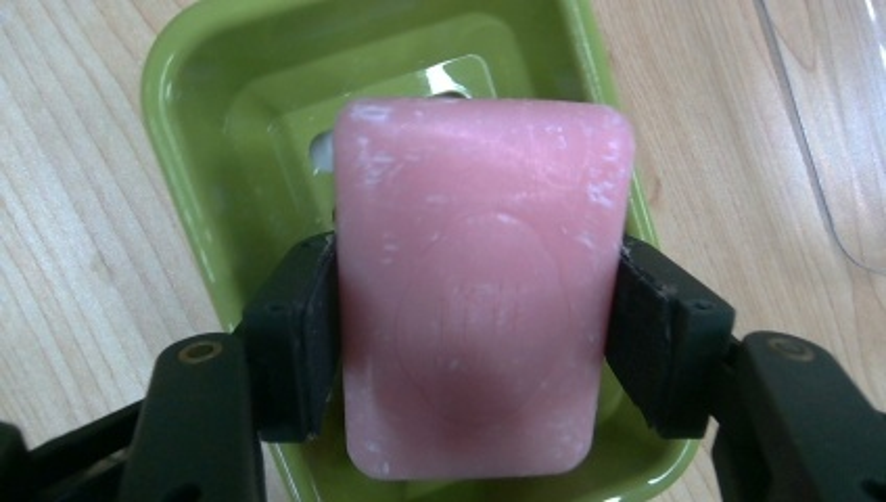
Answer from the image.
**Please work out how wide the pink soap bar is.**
Best guess: 4.2 cm.

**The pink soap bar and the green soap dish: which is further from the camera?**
It would be the green soap dish.

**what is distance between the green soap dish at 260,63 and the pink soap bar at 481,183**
Straight line: 6.5 cm.

